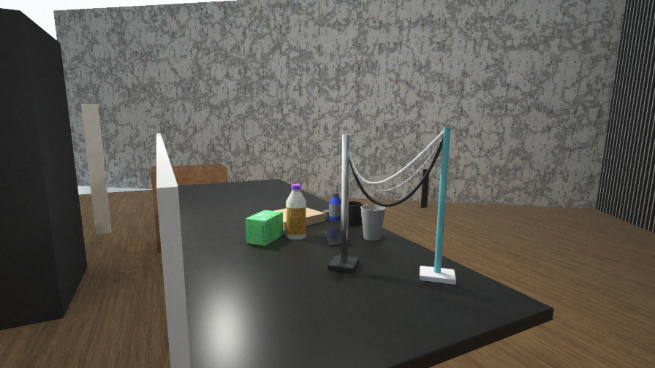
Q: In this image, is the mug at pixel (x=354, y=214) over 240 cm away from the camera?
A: no
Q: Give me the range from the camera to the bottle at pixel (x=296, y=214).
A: 111.2 cm
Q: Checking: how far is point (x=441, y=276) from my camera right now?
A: 83.0 cm
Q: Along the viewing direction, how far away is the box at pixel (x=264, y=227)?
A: 105.7 cm
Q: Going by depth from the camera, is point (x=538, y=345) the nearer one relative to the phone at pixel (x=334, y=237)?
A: no
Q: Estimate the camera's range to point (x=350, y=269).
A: 87.8 cm
